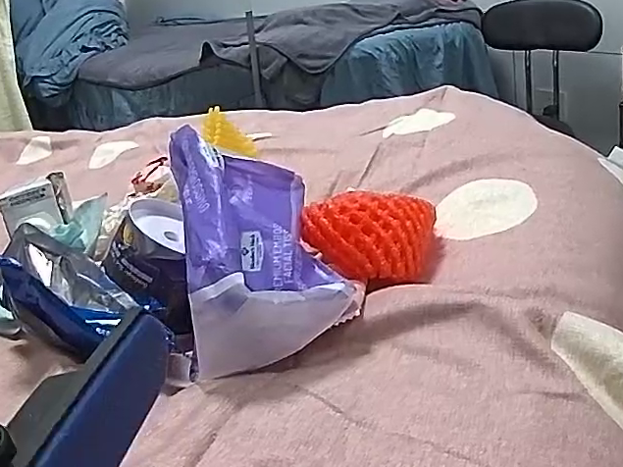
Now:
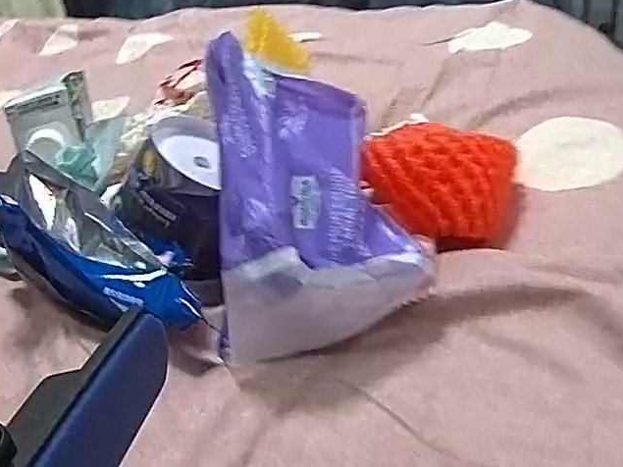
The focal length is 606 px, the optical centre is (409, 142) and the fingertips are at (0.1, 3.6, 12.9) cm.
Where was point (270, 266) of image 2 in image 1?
[223, 287]
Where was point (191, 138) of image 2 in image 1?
[162, 218]
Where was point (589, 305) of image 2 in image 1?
[484, 314]
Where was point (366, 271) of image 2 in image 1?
[301, 294]
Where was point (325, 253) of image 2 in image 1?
[270, 288]
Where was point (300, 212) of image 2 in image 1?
[249, 259]
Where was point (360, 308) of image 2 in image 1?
[298, 326]
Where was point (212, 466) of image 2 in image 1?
[184, 441]
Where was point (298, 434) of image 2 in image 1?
[251, 418]
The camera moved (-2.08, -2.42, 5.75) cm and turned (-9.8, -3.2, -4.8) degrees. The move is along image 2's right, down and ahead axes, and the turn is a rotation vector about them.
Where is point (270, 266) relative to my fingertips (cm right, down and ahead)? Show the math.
Same point in image 1: (223, 287)
Lens distortion: significant, but it mostly cancels in the depth
Without the rotation = (223, 287) rotated by (9.8, 3.2, 4.8) degrees = (257, 166)
Shift in y = 166 - 266 = -100 px
Pixels from centre = 166 - 142 = 24 px
Depth = (focal length * move down - pixels from centre * move ahead) / shift = (606 * (-2.42) - 24 * 5.75) / (-100) = (-1466.52 - 138) / (-100) = -1604.52 / (-100) = 16.0 cm
Right of the camera = (x - centre x) * depth / focal length = (270 - 409) * 16.0 / 606 = -3.7 cm
Down from the camera = (y - centre y) * depth / focal length = (266 - 142) * 16.0 / 606 = 3.3 cm
From the fingertips = (right, down, depth) - fingertips = (-3.7, 3.3, 16.0) - (0.1, 3.6, 12.9) = (-3.8, -0.3, 3.1) cm
Between the fingers? no
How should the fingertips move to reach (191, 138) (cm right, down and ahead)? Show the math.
Same point in image 1: (162, 218)
Lens distortion: too large to triangulate
Estimated depth: about 28.7 cm
Right of the camera: about -10.8 cm
Down from the camera: about -0.2 cm
From the fingertips = (right, down, depth) - fingertips = (-10.8, -0.2, 28.7) - (0.1, 3.6, 12.9) = (-10.9, -3.8, 15.8) cm
Between the fingers? no
